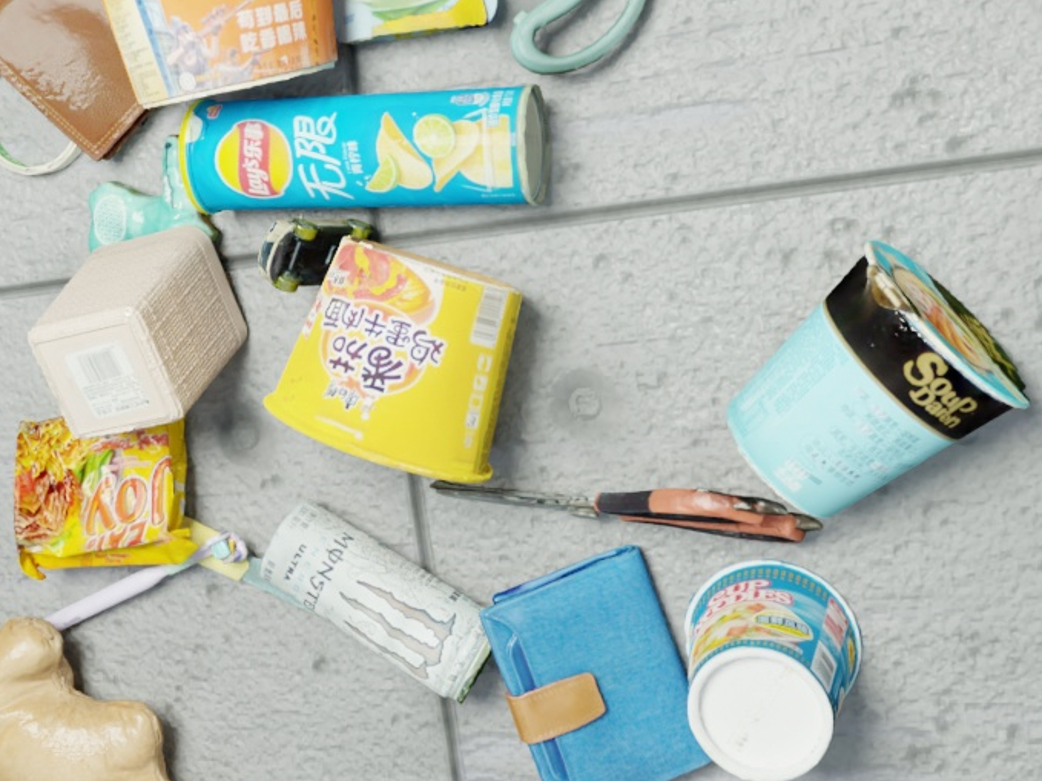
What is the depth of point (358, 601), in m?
0.832
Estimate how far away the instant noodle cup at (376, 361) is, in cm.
80.7
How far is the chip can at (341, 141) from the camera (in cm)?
83.2
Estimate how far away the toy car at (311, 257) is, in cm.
84.0
